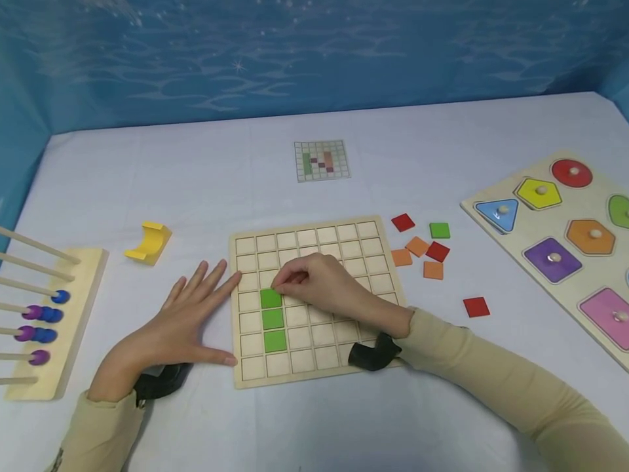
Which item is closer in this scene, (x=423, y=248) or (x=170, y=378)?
(x=170, y=378)

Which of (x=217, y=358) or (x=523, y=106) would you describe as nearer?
(x=217, y=358)

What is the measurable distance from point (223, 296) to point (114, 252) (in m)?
0.190

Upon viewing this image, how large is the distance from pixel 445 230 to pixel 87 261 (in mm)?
506

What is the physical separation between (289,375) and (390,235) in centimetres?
24.5

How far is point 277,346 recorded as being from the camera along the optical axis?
0.384m

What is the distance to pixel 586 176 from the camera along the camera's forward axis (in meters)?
0.468

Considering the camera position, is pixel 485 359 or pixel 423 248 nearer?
pixel 485 359

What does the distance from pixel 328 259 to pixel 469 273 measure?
0.197 m

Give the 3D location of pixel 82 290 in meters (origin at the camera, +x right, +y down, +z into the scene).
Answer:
(-0.308, 0.080, 0.418)

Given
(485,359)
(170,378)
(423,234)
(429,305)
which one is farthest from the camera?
(423,234)

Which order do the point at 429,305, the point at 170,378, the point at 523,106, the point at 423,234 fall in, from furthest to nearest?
the point at 523,106, the point at 423,234, the point at 429,305, the point at 170,378

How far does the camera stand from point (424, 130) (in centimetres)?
53.8

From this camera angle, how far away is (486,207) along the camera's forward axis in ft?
1.489

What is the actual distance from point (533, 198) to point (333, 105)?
1.198 feet

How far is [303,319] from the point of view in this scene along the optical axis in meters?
0.397

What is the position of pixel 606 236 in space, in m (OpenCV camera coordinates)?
(0.404, 0.001, 0.427)

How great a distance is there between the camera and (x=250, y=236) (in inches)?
17.91

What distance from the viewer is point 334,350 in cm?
38.0

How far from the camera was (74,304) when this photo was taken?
409mm

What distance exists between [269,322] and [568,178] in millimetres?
496

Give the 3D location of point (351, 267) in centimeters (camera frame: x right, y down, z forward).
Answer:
(5.1, 4.9, 42.7)

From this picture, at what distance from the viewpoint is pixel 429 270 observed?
42.1cm
